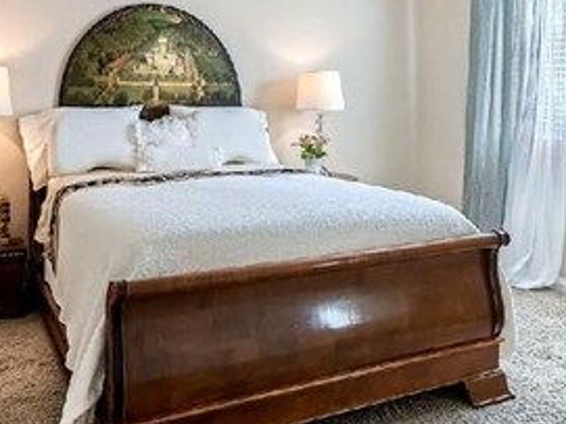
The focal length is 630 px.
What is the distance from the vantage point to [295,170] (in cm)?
360

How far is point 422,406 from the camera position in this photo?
8.31 feet

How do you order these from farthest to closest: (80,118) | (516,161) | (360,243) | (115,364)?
1. (516,161)
2. (80,118)
3. (360,243)
4. (115,364)

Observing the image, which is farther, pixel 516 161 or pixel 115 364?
pixel 516 161

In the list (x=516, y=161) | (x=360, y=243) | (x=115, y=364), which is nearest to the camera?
(x=115, y=364)

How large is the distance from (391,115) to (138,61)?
2085 mm

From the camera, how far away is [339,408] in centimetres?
224

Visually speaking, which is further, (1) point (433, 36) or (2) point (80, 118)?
(1) point (433, 36)

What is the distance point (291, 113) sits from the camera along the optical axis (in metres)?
4.46

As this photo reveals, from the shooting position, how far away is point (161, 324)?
1.94 meters

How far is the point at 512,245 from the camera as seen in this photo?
413 centimetres

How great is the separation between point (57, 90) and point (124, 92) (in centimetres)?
39

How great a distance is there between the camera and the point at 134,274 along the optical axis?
190cm

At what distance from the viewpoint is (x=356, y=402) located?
89.7 inches

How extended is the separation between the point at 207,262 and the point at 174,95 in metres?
2.15

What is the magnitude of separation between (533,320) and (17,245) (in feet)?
9.06

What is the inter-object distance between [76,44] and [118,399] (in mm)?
2458

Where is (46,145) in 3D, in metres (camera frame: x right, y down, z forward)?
(-1.31, -0.38, 3.39)

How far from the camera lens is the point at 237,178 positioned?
10.4ft

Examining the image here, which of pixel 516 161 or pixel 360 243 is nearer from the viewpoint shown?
pixel 360 243

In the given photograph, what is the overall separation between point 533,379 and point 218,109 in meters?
2.25

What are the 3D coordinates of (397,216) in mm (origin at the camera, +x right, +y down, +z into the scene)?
(428, 1, 2412)

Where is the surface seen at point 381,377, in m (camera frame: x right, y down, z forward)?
(0.34, 0.56, 2.32)
